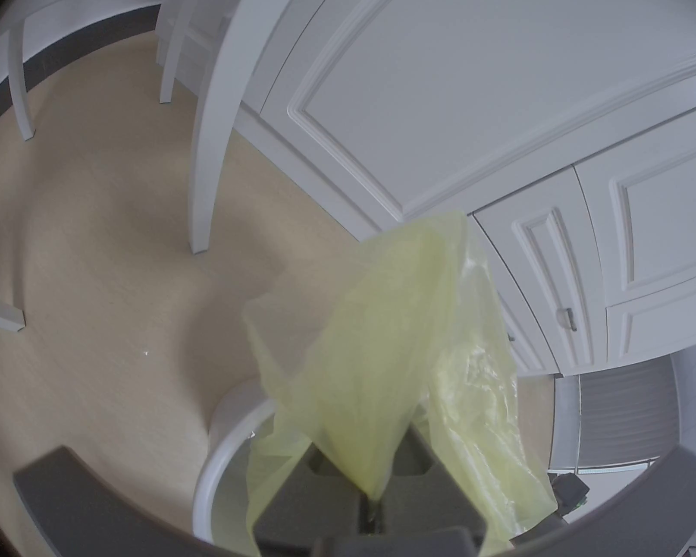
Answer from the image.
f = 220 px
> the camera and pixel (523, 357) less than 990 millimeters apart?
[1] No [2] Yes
2
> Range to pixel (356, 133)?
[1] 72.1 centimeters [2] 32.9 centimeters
2
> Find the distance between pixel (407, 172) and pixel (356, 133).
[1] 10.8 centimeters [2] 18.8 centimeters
1
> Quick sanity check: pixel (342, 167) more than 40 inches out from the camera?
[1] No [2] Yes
1
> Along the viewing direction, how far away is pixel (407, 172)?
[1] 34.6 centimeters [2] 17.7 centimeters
1
